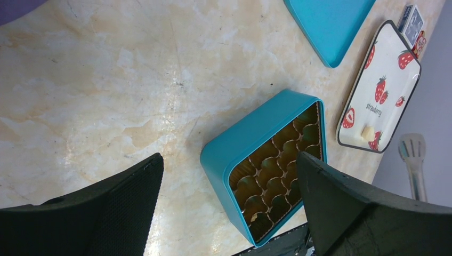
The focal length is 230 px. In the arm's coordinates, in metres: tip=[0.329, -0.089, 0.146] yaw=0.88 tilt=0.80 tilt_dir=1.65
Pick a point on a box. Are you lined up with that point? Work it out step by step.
Box: pixel (248, 157)
Going straight down, the gripper lands at: (158, 113)
Gap right in the picture ≈ 0.095 m
Gap up in the picture ≈ -0.064 m
Picture right, in the arm's axes = (cos(yaw), sin(yaw)) = (cos(0.88), sin(0.88)) = (0.637, 0.771)
Picture up, in the arm's axes = (-sin(yaw), cos(yaw)) = (-0.771, 0.637)
Move = gap right × picture right + gap up × picture up = 0.095 × (0.637, 0.771) + (-0.064) × (-0.771, 0.637) = (0.110, 0.032) m
New position = tip + move = (0.329, -0.089) + (0.110, 0.032) = (0.439, -0.057) m
Distance to move = √(0.110² + 0.032²) = 0.115 m
Lined up (within 0.02 m)? 0.115 ≥ 0.02, so no
